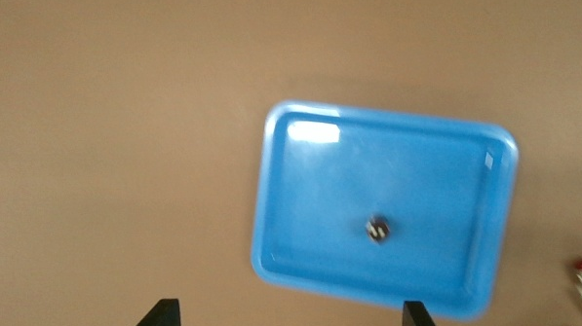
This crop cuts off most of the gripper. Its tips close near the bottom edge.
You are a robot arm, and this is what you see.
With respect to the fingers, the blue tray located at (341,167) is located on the right.
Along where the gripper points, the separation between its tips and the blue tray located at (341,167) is 38.8 cm.
